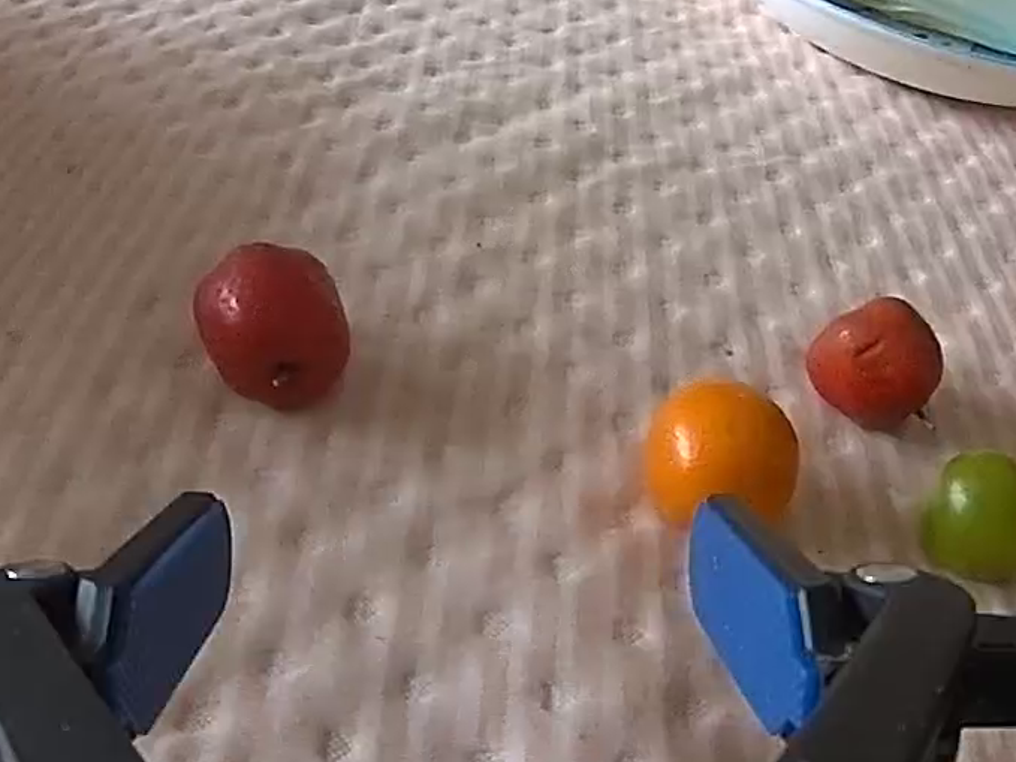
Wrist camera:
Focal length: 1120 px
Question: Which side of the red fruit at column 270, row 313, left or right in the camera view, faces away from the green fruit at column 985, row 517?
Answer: Left.

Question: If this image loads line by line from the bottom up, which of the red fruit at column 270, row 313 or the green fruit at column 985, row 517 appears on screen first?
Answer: The green fruit.

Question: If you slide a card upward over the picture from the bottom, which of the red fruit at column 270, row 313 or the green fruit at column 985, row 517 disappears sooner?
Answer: The green fruit.

